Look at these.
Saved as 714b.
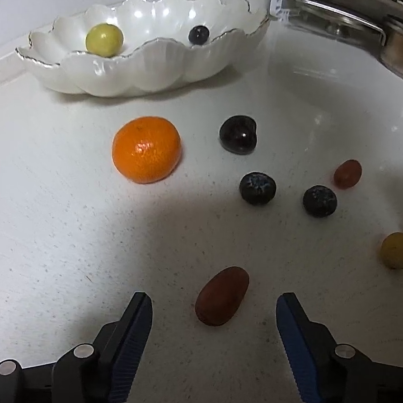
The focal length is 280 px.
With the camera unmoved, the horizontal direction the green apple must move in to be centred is right.
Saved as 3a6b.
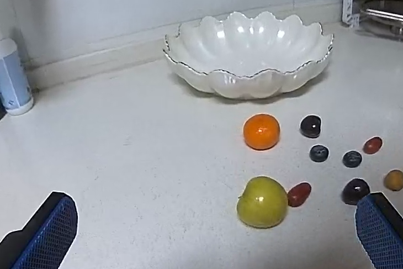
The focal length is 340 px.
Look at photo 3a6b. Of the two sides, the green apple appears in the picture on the right.
